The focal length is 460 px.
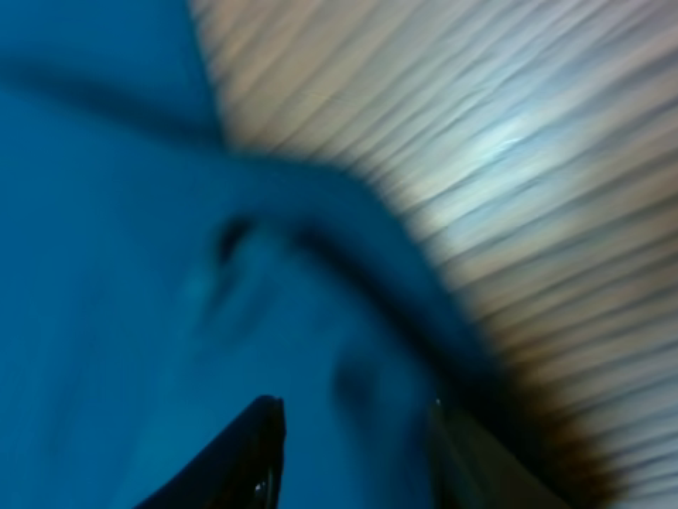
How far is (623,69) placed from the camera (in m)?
0.098

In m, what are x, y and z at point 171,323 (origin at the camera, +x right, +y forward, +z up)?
(-0.060, 0.167, -0.025)

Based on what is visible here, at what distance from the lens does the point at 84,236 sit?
0.602 ft

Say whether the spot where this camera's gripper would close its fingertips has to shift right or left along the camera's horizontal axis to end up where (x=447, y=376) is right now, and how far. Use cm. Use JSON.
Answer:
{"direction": "right", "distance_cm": 2.7}

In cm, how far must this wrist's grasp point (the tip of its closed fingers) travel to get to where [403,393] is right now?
3.9

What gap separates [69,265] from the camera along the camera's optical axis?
0.191m

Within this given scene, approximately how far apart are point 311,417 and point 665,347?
0.098m

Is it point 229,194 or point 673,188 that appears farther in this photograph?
point 229,194

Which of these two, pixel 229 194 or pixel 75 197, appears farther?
pixel 75 197

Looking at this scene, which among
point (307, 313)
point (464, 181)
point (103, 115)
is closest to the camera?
point (464, 181)

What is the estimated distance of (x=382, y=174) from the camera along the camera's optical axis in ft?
0.423

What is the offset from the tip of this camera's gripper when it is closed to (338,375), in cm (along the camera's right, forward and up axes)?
(-0.3, 4.2, -0.2)

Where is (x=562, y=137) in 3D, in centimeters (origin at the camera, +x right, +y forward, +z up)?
(5.3, 10.6, 2.8)

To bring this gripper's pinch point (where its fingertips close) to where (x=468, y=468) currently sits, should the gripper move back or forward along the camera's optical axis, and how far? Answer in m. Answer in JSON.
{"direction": "back", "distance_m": 0.031}

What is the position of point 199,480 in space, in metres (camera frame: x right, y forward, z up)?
(-0.018, 0.060, -0.029)

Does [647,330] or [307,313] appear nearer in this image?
[647,330]

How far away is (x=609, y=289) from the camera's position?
107 millimetres

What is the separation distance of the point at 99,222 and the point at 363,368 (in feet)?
0.384

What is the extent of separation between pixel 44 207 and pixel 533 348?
193mm

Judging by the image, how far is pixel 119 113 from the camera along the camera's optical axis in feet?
0.537

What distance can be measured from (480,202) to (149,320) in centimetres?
12.7

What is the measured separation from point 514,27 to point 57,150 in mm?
171

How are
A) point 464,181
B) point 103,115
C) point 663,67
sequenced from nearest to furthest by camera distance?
1. point 663,67
2. point 464,181
3. point 103,115

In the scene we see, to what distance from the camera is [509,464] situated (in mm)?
63

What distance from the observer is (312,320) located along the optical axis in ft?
0.458

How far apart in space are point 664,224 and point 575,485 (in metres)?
0.072

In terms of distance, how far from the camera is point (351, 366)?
0.135m
